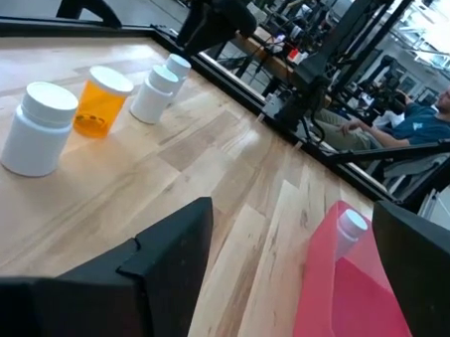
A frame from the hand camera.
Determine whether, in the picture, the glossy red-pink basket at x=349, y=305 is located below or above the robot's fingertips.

below

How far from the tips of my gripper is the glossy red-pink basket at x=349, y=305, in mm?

334 mm

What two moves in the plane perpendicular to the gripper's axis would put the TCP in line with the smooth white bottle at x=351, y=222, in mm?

95 mm right, 159 mm down

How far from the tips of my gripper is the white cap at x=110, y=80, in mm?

299 mm

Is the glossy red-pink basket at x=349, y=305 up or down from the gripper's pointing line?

down

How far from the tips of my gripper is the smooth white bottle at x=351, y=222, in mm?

322 mm

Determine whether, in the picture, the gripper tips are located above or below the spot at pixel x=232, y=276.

above

